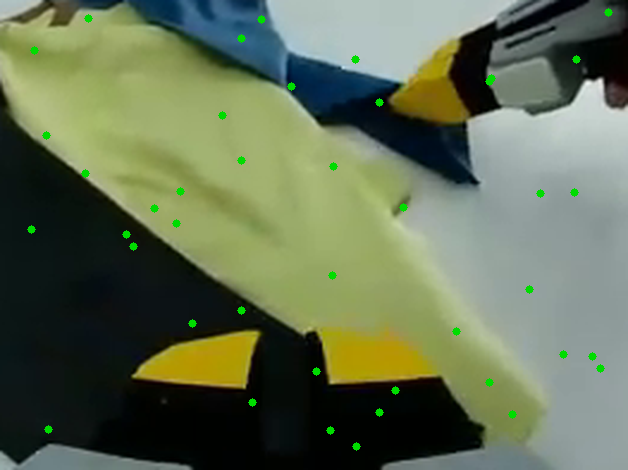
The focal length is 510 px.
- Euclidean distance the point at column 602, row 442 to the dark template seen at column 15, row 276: 23.0 cm
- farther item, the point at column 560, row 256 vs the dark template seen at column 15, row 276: the point at column 560, row 256
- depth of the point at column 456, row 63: 21.4 cm
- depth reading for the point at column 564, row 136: 27.3 cm
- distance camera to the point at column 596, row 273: 21.0 cm
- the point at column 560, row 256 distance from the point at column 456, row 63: 10.2 cm
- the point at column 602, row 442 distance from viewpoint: 15.9 cm
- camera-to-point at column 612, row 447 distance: 15.7 cm
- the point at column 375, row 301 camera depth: 19.5 cm
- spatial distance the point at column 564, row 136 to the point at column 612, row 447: 18.5 cm
